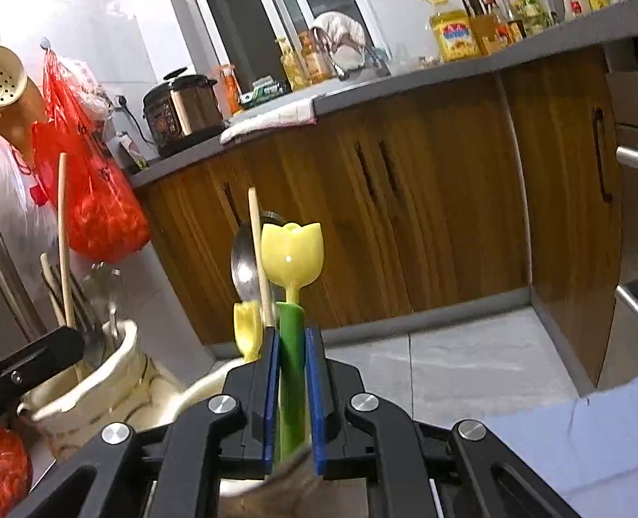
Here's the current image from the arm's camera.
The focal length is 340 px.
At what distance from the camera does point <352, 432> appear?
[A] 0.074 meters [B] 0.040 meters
A
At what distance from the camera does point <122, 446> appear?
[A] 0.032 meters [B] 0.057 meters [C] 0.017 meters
B
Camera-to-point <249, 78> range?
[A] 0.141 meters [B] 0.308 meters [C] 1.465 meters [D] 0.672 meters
C
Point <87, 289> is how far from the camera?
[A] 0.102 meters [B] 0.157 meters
B
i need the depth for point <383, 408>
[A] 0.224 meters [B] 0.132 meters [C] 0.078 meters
C
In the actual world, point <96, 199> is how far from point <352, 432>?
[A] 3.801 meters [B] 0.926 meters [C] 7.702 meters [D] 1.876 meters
B
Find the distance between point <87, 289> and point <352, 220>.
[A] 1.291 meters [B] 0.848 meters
B
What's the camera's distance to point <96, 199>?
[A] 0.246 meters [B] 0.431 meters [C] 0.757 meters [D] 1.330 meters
C
